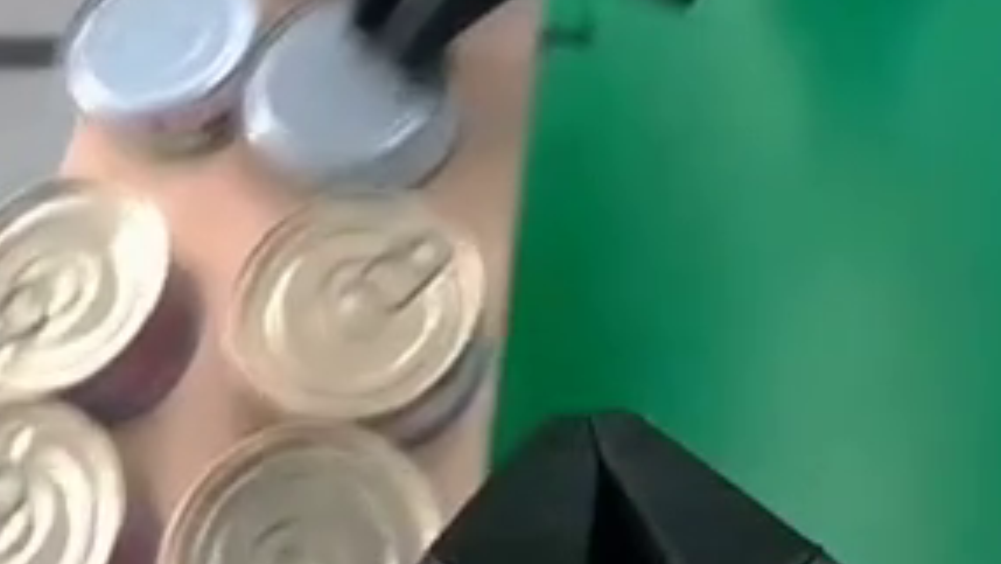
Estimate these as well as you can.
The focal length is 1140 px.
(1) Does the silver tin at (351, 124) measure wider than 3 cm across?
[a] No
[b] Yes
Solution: b
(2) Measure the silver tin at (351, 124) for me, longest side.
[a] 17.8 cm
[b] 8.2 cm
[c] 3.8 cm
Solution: b
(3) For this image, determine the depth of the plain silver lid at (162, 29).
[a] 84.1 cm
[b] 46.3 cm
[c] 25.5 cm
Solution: b
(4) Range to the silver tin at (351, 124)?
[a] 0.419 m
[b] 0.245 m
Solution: a
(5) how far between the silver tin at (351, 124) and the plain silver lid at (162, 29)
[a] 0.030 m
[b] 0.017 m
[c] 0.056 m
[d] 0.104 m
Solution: d
